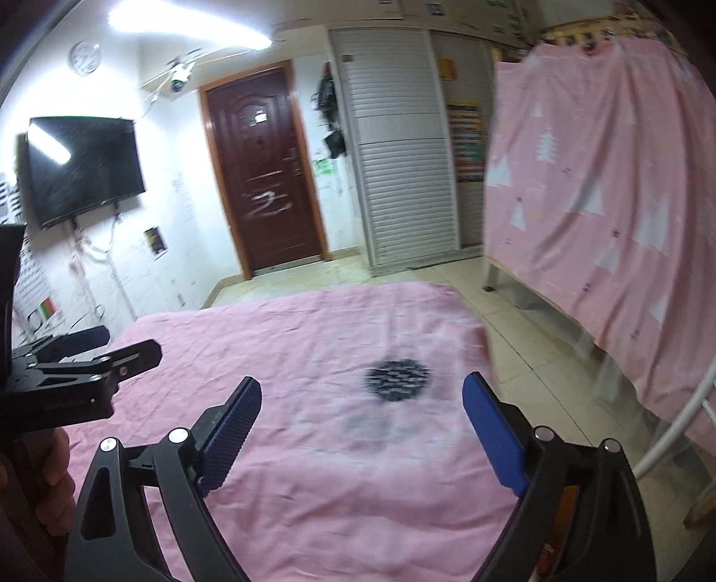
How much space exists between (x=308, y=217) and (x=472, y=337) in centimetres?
246.3

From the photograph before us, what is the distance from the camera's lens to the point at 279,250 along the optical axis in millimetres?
2576

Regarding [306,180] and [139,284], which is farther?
[306,180]

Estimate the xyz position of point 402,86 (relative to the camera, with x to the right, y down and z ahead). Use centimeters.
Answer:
(30.5, -155.5, 147.7)

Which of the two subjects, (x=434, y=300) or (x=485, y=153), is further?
(x=485, y=153)

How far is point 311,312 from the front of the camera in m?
0.333

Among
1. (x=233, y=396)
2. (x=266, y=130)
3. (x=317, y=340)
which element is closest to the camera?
(x=233, y=396)

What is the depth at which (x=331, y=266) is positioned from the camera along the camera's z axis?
8.219 feet

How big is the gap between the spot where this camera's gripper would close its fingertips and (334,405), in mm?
90

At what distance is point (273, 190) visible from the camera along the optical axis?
7.515 ft

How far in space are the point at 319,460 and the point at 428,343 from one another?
14.3 cm

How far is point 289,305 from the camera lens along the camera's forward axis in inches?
14.09

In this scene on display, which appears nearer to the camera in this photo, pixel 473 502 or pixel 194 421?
pixel 473 502

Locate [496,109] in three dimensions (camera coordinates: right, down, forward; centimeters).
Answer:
(80.3, -115.1, 116.2)

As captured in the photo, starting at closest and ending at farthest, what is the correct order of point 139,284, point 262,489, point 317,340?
point 262,489, point 317,340, point 139,284

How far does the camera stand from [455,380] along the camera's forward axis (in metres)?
0.205

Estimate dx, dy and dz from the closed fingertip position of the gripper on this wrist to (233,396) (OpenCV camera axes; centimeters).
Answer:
(-4.8, -0.2, -3.7)

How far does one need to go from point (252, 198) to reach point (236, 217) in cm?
24.2

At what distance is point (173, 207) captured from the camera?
5.734 ft

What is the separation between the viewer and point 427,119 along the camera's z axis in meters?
1.623

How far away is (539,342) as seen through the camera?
120.3 cm

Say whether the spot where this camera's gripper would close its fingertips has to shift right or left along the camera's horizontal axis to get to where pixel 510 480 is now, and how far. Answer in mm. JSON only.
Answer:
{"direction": "right", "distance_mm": 45}

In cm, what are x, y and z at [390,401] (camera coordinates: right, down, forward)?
(2.4, 7.3, 20.1)

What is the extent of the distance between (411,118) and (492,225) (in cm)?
97.1

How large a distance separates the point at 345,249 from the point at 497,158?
169.9 cm

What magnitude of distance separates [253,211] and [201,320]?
2305 millimetres

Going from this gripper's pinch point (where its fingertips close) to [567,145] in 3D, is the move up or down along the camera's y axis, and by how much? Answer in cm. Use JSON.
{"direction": "up", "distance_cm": 74.6}
